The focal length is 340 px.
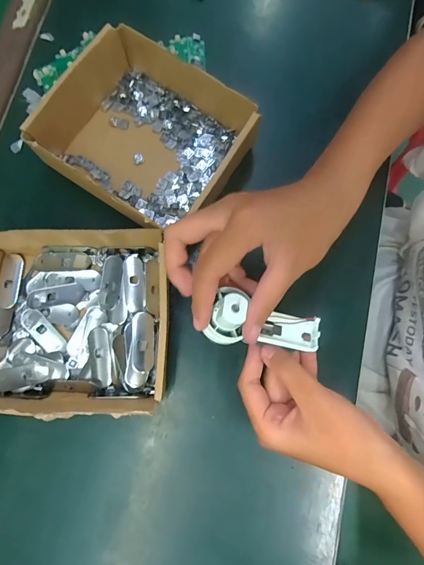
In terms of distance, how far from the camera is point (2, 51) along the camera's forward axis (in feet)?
1.195

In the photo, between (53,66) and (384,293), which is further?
(384,293)

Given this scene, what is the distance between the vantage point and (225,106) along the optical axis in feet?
1.074

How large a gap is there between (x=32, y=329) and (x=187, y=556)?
0.759ft

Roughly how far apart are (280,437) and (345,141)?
0.241 m

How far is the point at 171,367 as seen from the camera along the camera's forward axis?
310 mm

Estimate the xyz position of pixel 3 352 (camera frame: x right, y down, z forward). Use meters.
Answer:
(-0.181, 0.061, 0.299)

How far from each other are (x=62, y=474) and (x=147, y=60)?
388 mm

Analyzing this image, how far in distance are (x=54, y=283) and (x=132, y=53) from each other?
0.235 meters

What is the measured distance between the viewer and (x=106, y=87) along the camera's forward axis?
34.7 centimetres

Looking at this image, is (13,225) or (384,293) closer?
(13,225)

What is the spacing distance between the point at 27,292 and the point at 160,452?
184 mm

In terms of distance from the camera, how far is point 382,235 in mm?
440

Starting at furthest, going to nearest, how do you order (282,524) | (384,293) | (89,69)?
(384,293) → (89,69) → (282,524)

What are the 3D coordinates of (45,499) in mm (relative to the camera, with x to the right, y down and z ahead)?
(-142, 186, 294)

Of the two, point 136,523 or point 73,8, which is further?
point 73,8

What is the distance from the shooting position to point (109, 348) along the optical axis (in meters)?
0.297

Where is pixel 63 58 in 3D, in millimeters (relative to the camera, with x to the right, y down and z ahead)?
(-156, -235, 362)

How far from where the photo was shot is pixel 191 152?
34.4 cm

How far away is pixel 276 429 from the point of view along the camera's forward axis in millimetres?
245

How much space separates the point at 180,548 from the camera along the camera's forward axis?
0.284m

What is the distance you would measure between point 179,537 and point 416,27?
30.08 inches

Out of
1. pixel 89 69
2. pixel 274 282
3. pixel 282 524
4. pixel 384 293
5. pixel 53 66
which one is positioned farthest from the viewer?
pixel 384 293
